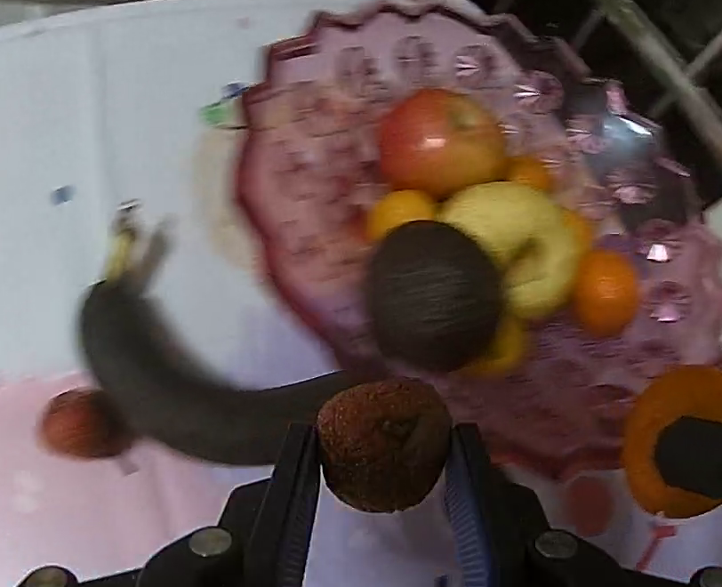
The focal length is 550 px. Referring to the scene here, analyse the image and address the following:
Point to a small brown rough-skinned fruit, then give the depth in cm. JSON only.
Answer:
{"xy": [382, 444], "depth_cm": 10.9}

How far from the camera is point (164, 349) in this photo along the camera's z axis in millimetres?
219

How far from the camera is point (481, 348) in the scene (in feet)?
0.648

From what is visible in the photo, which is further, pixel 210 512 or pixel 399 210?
pixel 399 210

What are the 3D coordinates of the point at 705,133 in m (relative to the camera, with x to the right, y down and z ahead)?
(0.288, -0.136, 0.380)

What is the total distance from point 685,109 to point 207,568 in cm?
48.2

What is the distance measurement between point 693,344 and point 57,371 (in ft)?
1.021

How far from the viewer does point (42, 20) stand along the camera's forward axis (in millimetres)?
303

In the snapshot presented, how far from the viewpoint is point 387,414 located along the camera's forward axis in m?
0.113

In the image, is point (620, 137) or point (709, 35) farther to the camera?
point (709, 35)

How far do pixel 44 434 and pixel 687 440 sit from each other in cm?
22.3

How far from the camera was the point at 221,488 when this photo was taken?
0.710 ft

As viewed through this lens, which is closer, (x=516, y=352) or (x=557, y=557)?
(x=557, y=557)

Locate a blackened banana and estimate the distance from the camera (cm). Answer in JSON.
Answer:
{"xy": [164, 359], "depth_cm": 21.4}

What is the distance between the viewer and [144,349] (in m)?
0.210

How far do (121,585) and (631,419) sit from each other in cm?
13.3

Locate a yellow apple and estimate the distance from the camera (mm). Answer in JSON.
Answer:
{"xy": [516, 244], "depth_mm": 235}

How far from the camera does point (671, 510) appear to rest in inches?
4.71

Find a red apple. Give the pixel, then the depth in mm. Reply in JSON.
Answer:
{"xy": [442, 141], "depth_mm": 260}

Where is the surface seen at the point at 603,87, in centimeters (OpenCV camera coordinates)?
(15.8, -13.6, 31.7)

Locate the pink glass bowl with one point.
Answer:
(289, 199)

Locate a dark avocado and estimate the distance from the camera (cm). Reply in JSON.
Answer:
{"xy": [433, 294], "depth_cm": 18.7}

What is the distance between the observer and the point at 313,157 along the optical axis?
261mm
